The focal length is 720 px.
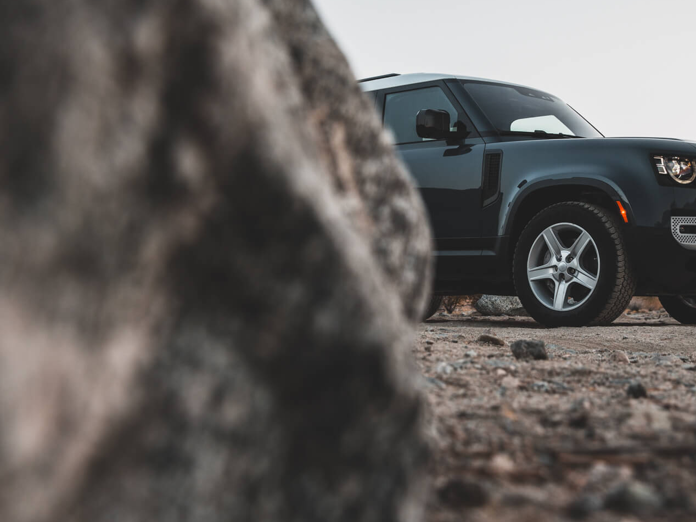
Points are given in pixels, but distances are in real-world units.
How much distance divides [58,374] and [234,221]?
0.86 feet

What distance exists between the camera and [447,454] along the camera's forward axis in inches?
63.1

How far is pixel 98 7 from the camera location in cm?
70

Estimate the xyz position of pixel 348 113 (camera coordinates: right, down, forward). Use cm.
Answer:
(0, -27, 131)

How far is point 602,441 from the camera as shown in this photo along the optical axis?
1.69m

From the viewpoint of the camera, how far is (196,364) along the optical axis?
2.62ft

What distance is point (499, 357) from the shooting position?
325 cm

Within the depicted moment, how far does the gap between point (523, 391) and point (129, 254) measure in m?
1.89

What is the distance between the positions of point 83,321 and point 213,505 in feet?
0.86

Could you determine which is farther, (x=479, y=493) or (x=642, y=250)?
(x=642, y=250)

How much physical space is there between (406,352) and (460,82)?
5.09 metres

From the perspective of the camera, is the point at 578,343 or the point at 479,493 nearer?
the point at 479,493

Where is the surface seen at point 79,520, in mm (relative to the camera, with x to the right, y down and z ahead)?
(-259, 251, 694)

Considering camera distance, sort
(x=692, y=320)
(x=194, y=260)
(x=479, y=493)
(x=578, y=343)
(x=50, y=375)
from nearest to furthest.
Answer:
(x=50, y=375) < (x=194, y=260) < (x=479, y=493) < (x=578, y=343) < (x=692, y=320)

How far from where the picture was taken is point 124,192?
714mm

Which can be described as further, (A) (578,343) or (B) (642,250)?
(B) (642,250)

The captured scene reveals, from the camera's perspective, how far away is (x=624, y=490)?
1.31 metres

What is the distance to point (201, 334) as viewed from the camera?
81cm

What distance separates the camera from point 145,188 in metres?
0.74

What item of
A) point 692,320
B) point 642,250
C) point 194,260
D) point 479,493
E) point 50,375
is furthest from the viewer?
point 692,320

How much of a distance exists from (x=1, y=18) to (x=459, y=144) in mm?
5185

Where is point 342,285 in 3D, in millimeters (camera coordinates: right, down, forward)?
(-7, 30, 898)

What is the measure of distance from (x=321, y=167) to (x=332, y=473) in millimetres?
443
